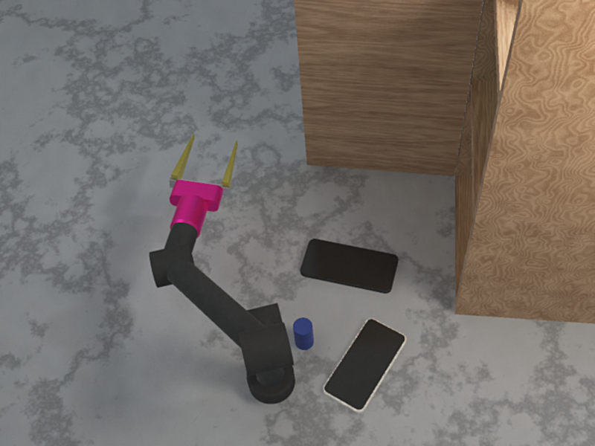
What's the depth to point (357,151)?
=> 4.8 ft
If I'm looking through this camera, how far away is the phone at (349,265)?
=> 4.5 ft
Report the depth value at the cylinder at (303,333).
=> 4.1 ft
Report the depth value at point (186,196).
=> 4.3 ft
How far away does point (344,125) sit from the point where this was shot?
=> 4.6 ft
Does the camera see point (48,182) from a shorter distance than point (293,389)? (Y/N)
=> N
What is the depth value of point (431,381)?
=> 4.1 ft
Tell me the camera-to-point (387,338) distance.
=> 4.2 ft
